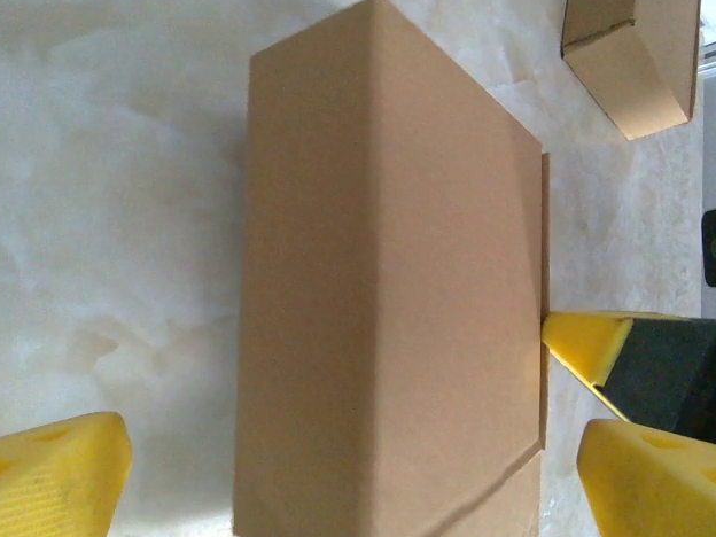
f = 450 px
Depth of the point at x=193, y=117 from the viewer? [centimetres]
16.2 cm
The point at x=352, y=145 or the point at x=514, y=133, which one's closer?
the point at x=352, y=145
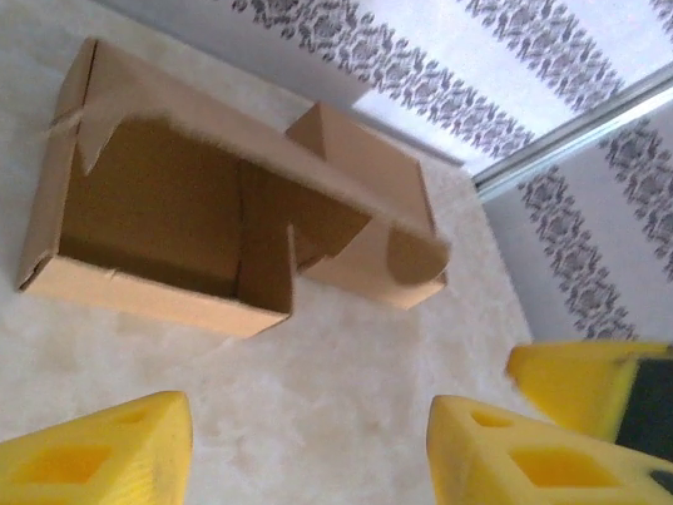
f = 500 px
Depth of the point at x=658, y=414 from the viewer? [centimetres]
14.9 cm
The point at x=356, y=260 or the point at x=138, y=123, which one's closer?
the point at x=138, y=123
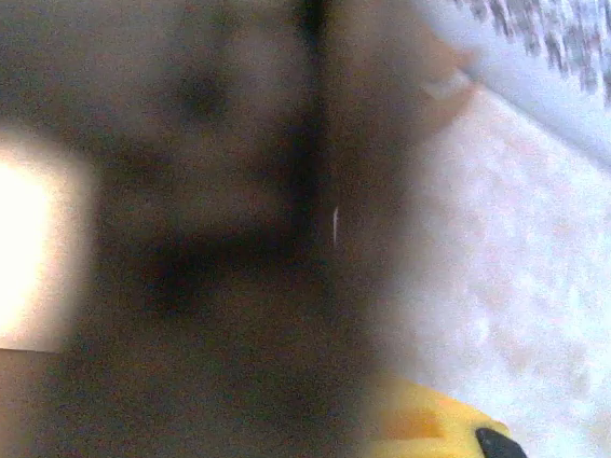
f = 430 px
Depth of the point at x=498, y=112 from the viewer? [centimetres]
39.2 cm
The point at x=546, y=60 or the point at x=541, y=310, which one's closer?
the point at x=541, y=310
